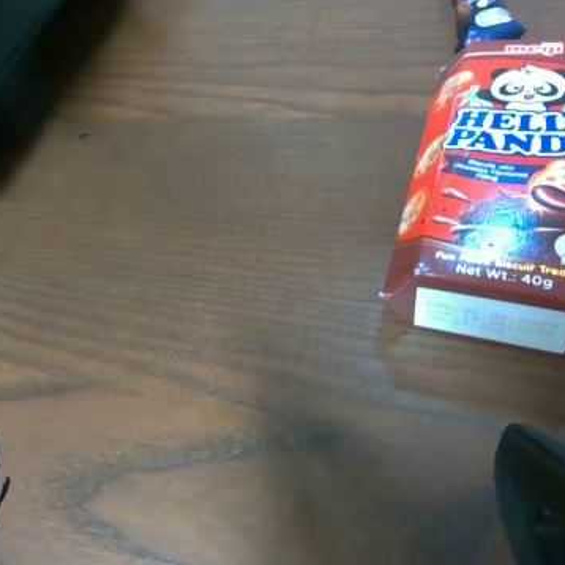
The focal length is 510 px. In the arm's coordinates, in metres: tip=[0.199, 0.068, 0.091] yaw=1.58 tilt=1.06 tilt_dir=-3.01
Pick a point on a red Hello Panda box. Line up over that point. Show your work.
Red Hello Panda box: pixel (504, 262)
Spot straight below the gripper: (304, 547)
Gap right in the image ~ 0.079 m
Gap up in the image ~ 0.079 m
Image right, in the arm's axes = (cos(yaw), sin(yaw)) = (cos(1.58), sin(1.58)) = (-0.009, 1.000)
Image up, in the arm's axes = (-sin(yaw), cos(yaw)) = (-1.000, -0.009)
Move = gap right * image right + gap up * image up = 0.079 * (-0.009, 1.000) + 0.079 * (-1.000, -0.009) = (-0.080, 0.078) m
Goal = tip + move = (0.199, 0.068) + (-0.080, 0.078) = (0.119, 0.146) m
Length of the move = sqrt((-0.080)**2 + 0.078**2) = 0.112 m
Lined up before the move (within 0.02 m)? 0.112 >= 0.02, so no
